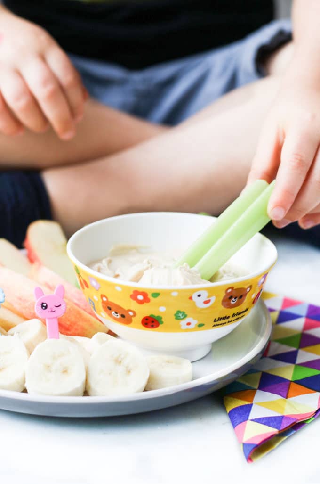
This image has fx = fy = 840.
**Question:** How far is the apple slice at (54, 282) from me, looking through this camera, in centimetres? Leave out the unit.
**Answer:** 50.1

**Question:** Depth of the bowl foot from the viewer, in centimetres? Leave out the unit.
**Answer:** 45.8

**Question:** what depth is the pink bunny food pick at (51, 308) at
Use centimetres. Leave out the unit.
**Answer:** 43.7

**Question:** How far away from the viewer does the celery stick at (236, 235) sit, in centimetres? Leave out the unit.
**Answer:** 46.4

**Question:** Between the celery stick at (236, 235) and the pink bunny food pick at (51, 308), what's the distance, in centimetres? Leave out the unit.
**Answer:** 10.9

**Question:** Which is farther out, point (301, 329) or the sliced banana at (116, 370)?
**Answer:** point (301, 329)

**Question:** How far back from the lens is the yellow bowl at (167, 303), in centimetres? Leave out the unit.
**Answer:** 43.3

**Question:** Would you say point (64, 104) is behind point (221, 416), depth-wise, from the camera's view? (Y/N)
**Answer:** Y

